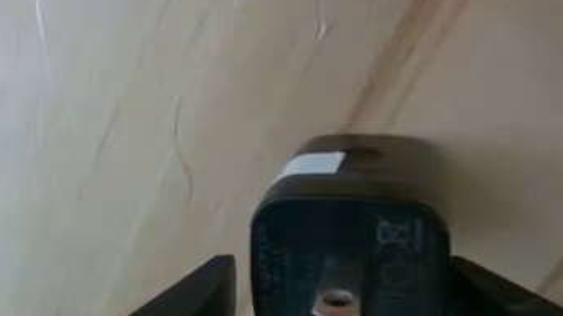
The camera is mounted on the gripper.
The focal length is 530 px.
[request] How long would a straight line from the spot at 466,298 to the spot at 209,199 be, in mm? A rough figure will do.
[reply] 73
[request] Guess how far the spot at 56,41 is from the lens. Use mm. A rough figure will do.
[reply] 137
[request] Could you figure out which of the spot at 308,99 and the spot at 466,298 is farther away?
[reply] spot at 308,99
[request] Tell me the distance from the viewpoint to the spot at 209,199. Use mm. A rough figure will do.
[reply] 141
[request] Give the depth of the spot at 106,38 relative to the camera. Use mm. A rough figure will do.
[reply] 134
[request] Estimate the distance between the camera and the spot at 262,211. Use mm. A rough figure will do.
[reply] 100
